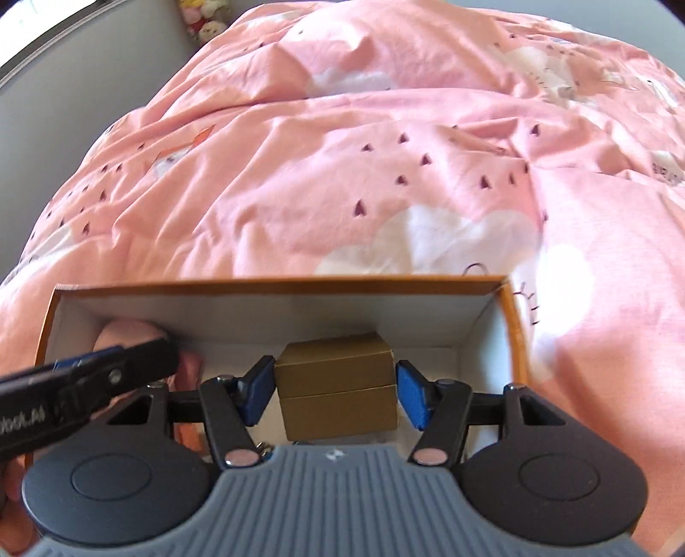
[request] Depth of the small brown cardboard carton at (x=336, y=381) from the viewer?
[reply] 137mm.
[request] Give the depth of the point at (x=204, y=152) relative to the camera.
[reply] 323mm.
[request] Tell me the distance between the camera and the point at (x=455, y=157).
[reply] 258mm.
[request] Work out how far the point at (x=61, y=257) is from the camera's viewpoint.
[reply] 245mm.
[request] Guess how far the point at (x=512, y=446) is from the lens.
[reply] 54mm.
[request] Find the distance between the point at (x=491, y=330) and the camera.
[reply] 149mm.
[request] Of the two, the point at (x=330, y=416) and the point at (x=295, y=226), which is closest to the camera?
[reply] The point at (x=330, y=416).
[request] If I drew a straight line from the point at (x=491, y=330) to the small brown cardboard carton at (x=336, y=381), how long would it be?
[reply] 82mm.
